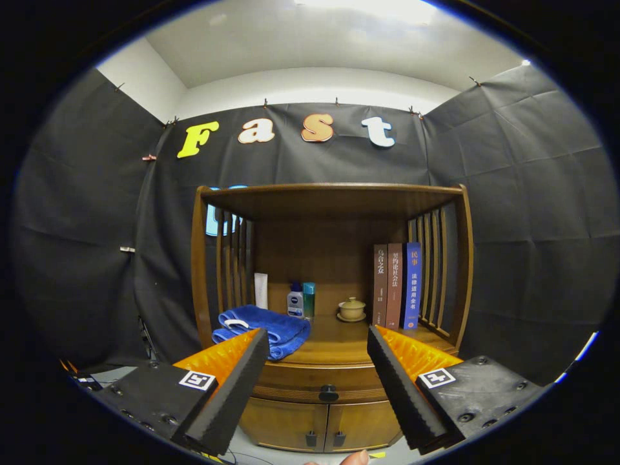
[INFO] distance camera to the brown wooden cabinet at pixel [330, 271] (mm): 689
[INFO] depth reading for the countertop at pixel [340, 341] (mm): 438
[INFO] the dark round knob at pixel [327, 391] depth (mm): 300
[INFO] depth at the folded blue towel at pixel [287, 328] (mm): 418
